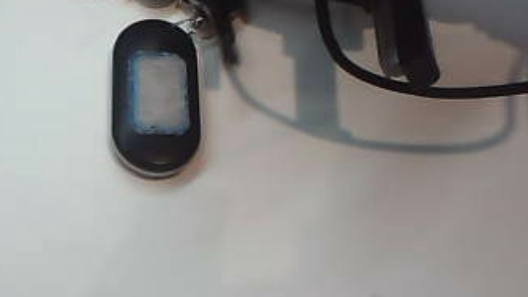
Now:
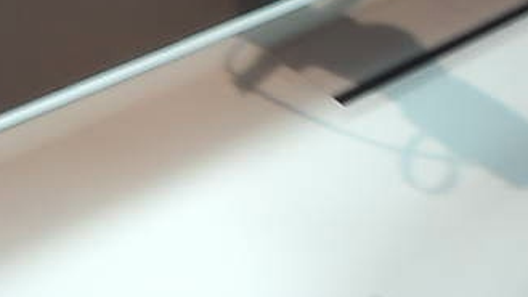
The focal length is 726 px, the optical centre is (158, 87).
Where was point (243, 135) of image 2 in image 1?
out of view
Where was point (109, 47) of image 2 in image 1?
out of view
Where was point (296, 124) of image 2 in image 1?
out of view
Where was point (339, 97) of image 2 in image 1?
out of view
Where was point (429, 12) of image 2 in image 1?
out of view
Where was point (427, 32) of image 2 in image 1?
out of view
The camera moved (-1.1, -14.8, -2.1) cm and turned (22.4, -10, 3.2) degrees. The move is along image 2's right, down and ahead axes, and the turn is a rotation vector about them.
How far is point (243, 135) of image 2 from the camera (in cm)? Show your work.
In image 1: out of view, so can't triangulate
Estimated depth: about 58.5 cm
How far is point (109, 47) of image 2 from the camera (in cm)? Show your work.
In image 1: out of view, so can't triangulate
Estimated depth: about 61.1 cm
